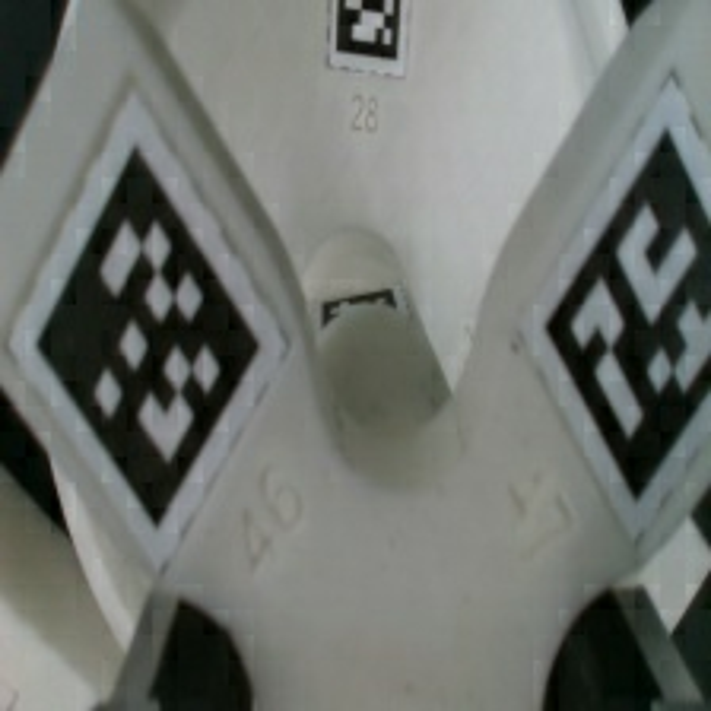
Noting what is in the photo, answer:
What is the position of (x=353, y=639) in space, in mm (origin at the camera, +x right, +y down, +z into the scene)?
(-1, 21, 64)

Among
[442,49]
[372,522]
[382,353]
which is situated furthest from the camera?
[442,49]

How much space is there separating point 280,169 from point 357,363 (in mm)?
75

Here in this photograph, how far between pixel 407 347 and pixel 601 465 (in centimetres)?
5.6

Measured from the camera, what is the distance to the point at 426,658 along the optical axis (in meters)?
0.064

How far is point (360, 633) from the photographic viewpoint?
0.063 m

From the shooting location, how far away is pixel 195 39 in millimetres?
155

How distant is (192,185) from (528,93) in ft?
0.473

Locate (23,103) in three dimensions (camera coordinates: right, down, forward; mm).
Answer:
(-105, -43, 156)

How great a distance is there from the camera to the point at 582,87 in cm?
16.9

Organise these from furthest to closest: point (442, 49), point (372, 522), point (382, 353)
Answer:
point (442, 49) → point (382, 353) → point (372, 522)

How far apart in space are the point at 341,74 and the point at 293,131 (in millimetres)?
19

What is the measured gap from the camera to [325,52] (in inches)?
6.30

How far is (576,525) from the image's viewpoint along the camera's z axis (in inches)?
2.35

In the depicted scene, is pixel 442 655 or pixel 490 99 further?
pixel 490 99

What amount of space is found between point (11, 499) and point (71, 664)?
40 millimetres

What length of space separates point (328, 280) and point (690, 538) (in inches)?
5.34

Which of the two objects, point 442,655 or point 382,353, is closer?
point 442,655

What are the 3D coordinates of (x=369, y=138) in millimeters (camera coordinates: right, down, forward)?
(3, -39, 166)

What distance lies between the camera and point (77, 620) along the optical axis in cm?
17.1

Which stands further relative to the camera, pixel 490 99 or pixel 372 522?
pixel 490 99

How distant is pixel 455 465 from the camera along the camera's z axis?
5.9 cm

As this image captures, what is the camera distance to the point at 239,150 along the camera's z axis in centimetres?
16.3
